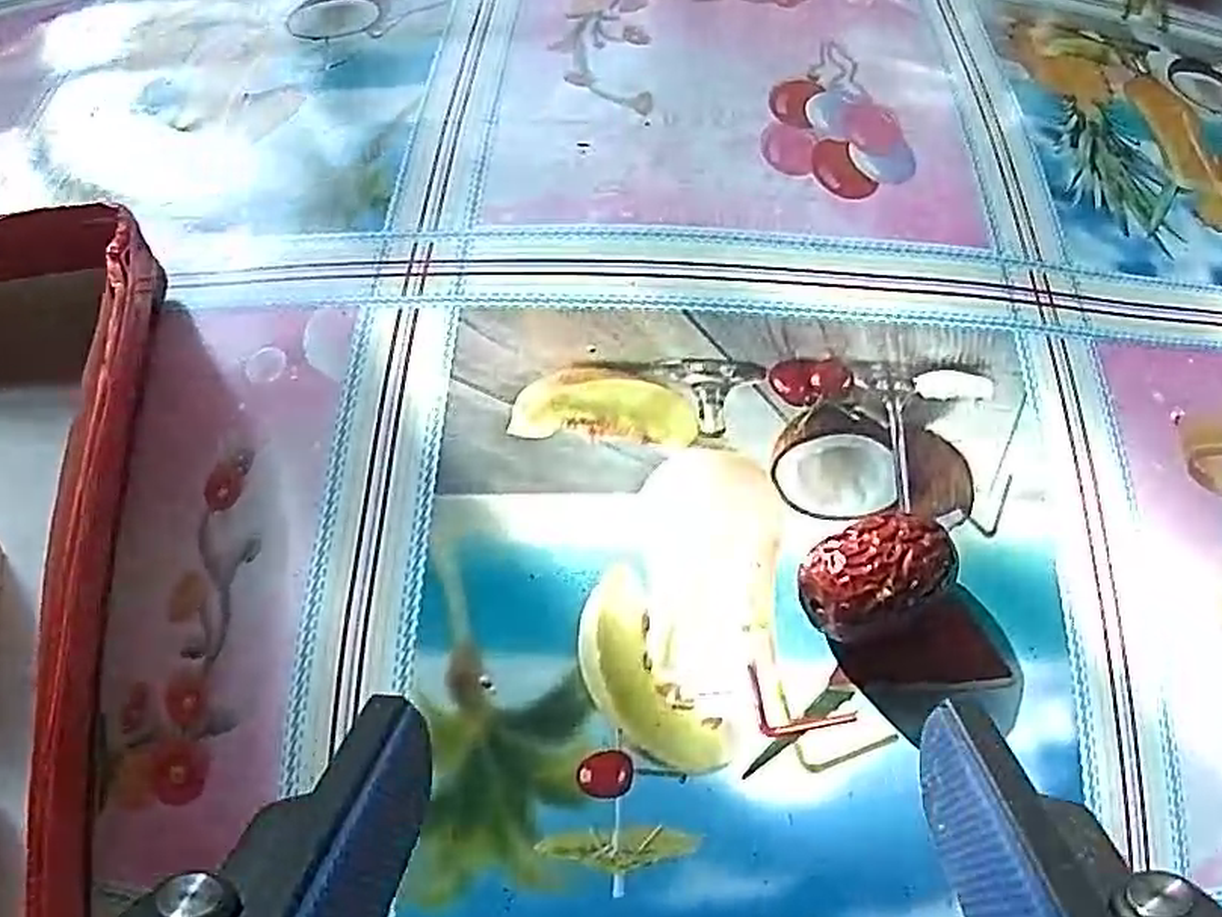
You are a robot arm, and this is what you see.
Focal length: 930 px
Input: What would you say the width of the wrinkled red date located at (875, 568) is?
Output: Around 0.019m.
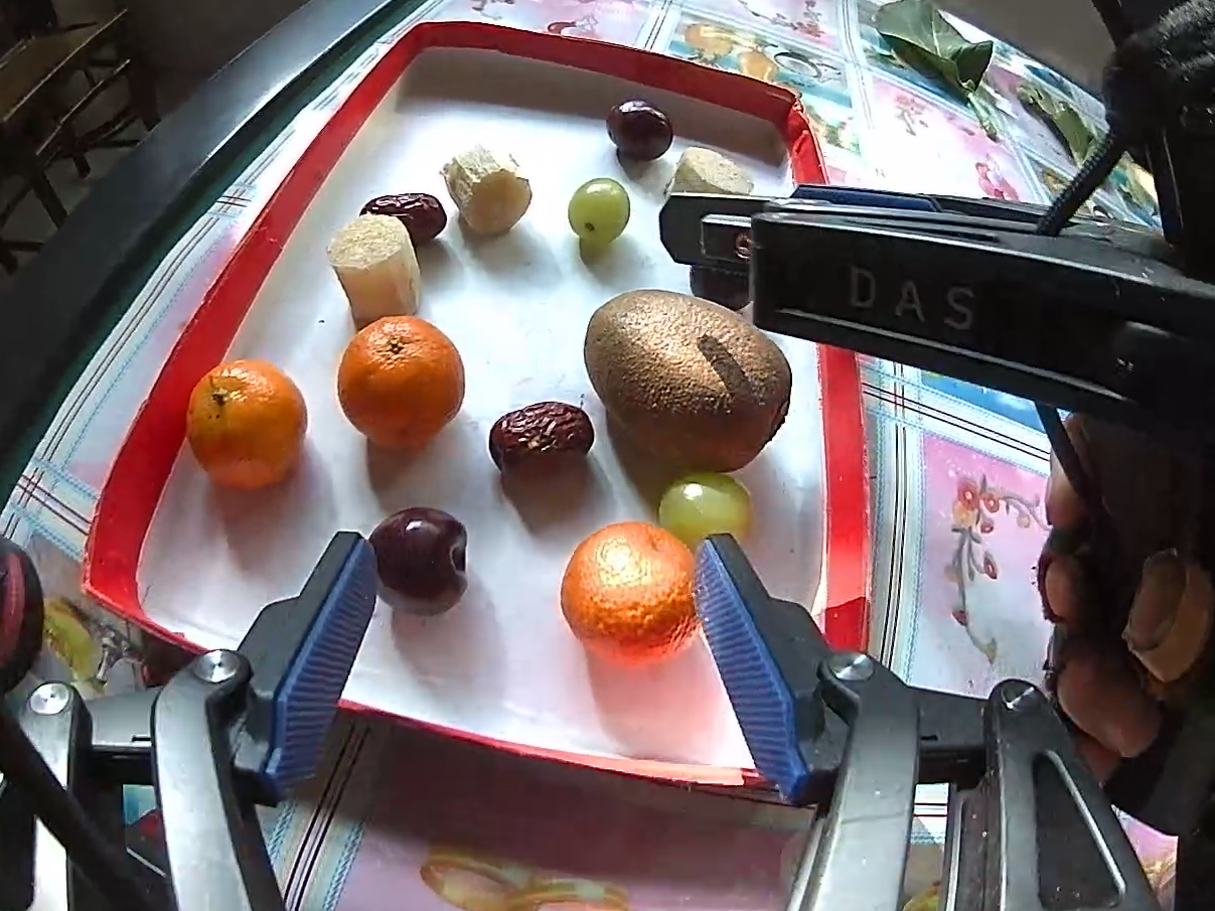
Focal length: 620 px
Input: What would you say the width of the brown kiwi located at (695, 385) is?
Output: Around 0.062m.
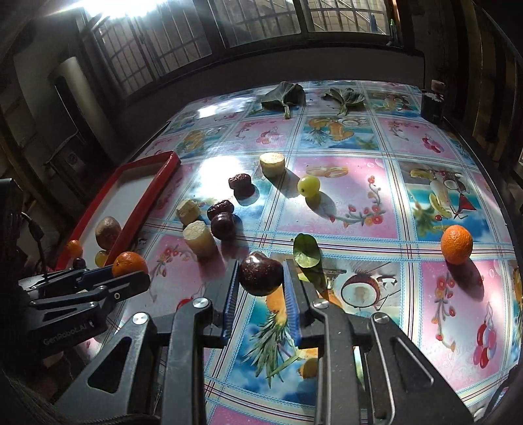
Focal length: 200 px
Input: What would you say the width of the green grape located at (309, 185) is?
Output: Around 0.025m.
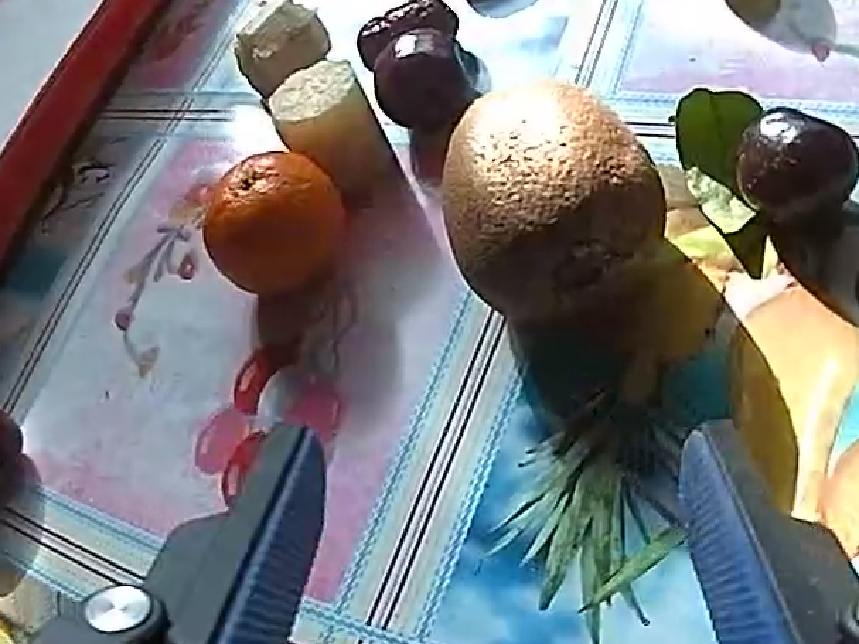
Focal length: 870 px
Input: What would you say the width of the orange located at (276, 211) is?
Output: Around 0.036m.
